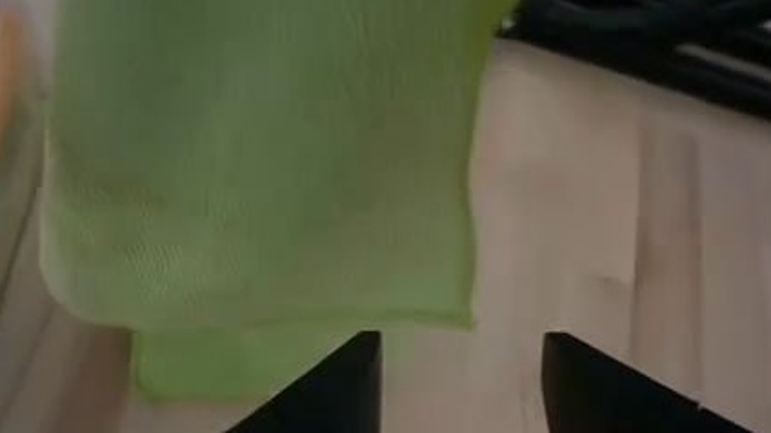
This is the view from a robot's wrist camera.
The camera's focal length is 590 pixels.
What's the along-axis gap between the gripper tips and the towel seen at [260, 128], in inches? 1.9
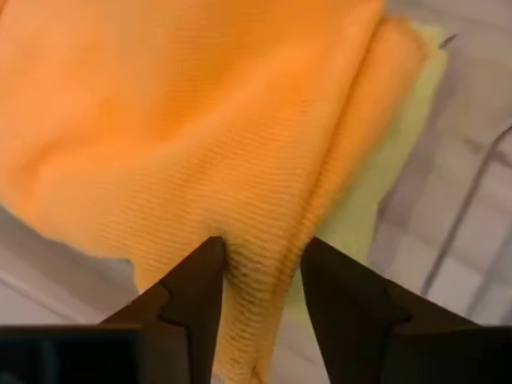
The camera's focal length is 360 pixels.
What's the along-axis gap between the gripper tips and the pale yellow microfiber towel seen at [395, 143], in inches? 1.9
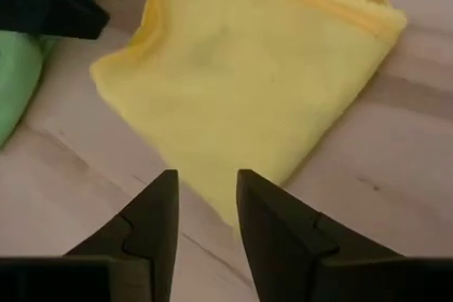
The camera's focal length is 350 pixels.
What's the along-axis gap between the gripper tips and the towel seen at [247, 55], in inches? 5.4
